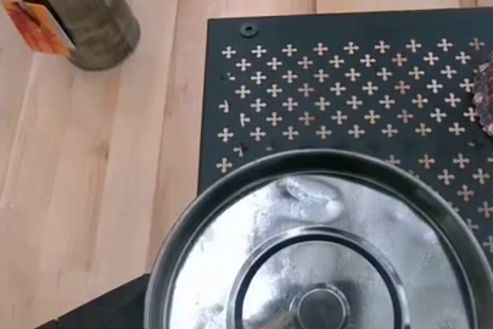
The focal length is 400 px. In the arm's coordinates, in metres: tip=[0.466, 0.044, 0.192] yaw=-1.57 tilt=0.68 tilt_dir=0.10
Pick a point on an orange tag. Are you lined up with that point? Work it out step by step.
Orange tag: at (44, 37)
Going straight down, the gripper lands at: (313, 285)
Offset right in the image ≈ -0.216 m
Offset up in the image ≈ 0.229 m
Image right, in the arm's axes = (cos(yaw), sin(yaw)) = (cos(-1.57), sin(-1.57)) = (0.001, -1.000)
Image up, in the arm's axes = (-sin(yaw), cos(yaw)) = (1.000, 0.001)
Move = offset right × image right + offset up × image up = -0.216 × (0.001, -1.000) + 0.229 × (1.000, 0.001) = (0.229, 0.216) m
Goal = tip + move = (0.466, 0.044) + (0.229, 0.216) = (0.695, 0.260) m
Length of the move = √(0.229² + 0.216²) = 0.315 m
Lined up (within 0.02 m)? 0.315 ≥ 0.02, so no
